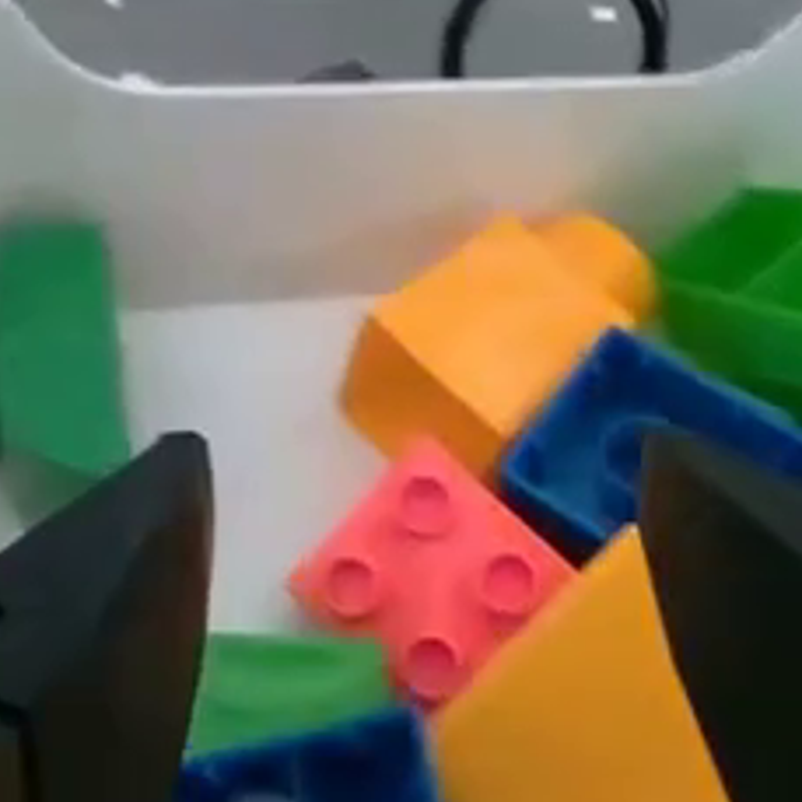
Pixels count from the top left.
1. Starting at the green block at (43, 383) in the picture, which direction, left or right, leads horizontally to the orange block at (481, 334)?
Right
2. In the horizontal range covered by the orange block at (481, 334) and the green block at (43, 383), is the green block at (43, 383) at the left or right end?
Left
